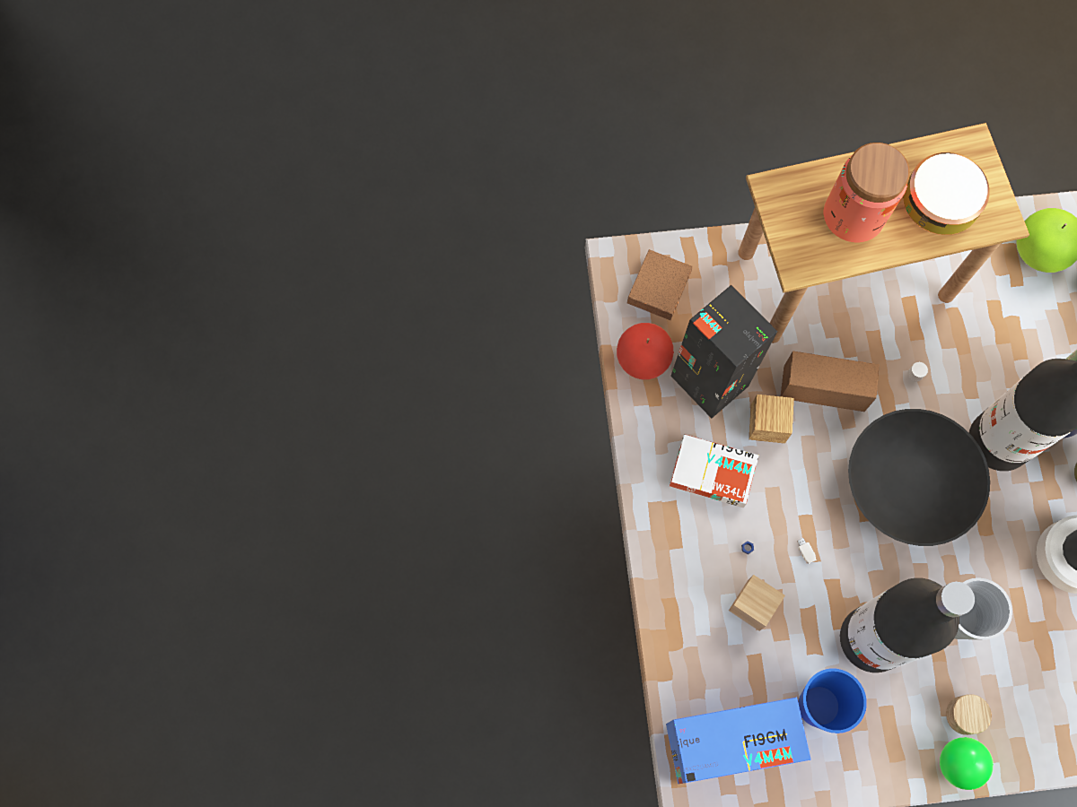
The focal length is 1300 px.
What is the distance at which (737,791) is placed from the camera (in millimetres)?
1413

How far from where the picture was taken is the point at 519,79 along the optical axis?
2.386 meters

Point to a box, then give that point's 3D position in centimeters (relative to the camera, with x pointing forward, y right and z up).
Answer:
[738,741], at (135.5, 20.9, -35.3)

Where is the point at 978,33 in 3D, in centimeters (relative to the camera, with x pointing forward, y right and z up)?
(242.3, 82.4, 69.3)

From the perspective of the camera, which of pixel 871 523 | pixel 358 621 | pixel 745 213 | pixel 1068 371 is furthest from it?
pixel 745 213

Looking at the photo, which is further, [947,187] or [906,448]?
[906,448]

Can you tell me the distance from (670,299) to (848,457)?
281 millimetres

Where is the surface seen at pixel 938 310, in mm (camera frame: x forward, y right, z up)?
(1582, 488, 113)

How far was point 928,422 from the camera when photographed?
1.509 meters

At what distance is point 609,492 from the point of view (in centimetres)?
215.6

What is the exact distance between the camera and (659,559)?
1488 millimetres

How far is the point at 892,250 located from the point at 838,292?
0.642 feet

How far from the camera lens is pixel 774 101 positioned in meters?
2.377

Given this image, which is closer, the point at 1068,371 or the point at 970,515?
the point at 1068,371

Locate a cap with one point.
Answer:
[917,371]

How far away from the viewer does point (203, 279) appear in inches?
89.08

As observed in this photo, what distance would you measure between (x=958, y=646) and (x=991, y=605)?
0.211 feet

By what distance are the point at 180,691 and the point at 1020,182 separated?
1.693 metres

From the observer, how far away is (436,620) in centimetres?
209.0
